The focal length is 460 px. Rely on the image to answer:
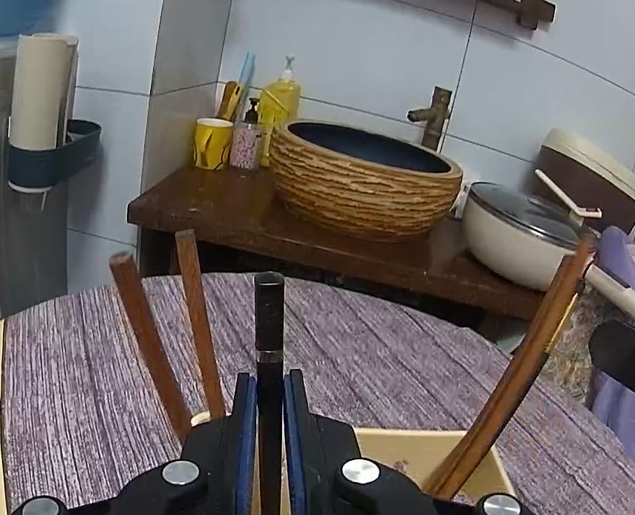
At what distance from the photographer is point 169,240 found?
83.9 cm

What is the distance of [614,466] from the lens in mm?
403

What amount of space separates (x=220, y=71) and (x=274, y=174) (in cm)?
41.8

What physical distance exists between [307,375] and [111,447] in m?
0.208

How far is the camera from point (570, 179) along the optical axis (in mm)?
889

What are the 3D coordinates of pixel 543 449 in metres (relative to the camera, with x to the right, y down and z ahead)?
(0.248, 0.202, 0.417)

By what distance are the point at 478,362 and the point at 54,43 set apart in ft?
2.290

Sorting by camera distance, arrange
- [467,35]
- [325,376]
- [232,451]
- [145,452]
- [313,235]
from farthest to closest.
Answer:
[467,35]
[313,235]
[325,376]
[145,452]
[232,451]

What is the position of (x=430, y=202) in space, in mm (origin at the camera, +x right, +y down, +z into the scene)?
(197, -95, 774)

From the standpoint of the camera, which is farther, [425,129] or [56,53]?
[425,129]

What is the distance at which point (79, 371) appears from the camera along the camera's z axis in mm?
363

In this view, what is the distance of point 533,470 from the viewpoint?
38.4cm

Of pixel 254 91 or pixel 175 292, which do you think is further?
pixel 254 91

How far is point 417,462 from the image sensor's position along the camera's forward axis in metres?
0.203

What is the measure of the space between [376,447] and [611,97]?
49.02 inches

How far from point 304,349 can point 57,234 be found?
61.8 centimetres

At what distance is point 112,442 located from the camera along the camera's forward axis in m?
0.307

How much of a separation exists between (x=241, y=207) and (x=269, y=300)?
0.740 meters

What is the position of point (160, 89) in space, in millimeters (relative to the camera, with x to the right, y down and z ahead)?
(-279, -309, 755)

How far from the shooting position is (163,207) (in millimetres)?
754

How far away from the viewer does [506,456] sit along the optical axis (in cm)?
39.9

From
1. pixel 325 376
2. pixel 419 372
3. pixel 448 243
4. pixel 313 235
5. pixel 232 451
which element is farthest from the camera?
pixel 448 243

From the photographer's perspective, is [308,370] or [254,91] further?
[254,91]
